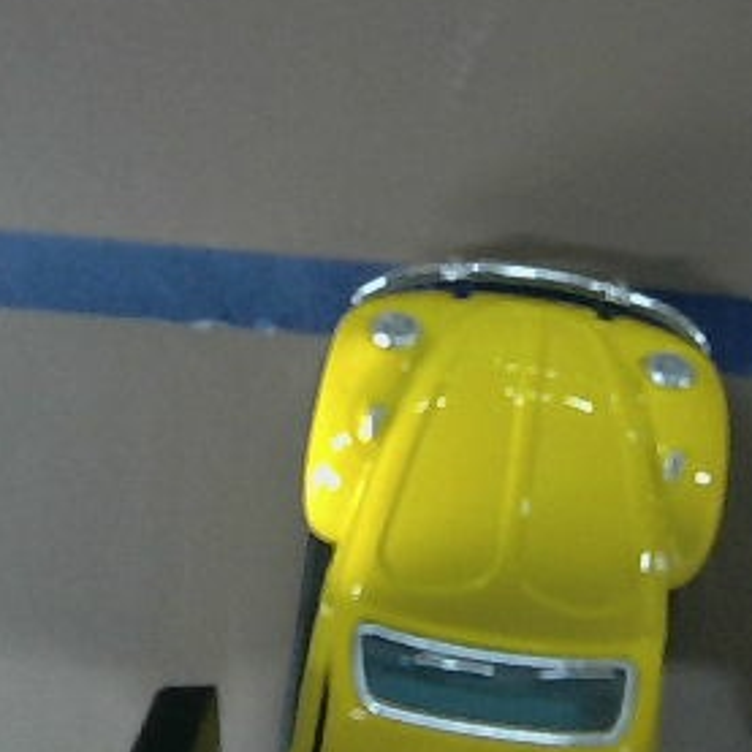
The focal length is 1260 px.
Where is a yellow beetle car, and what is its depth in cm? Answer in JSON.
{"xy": [519, 422], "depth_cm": 13.7}
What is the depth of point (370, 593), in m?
0.135
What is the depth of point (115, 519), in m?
0.166
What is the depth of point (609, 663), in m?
0.133
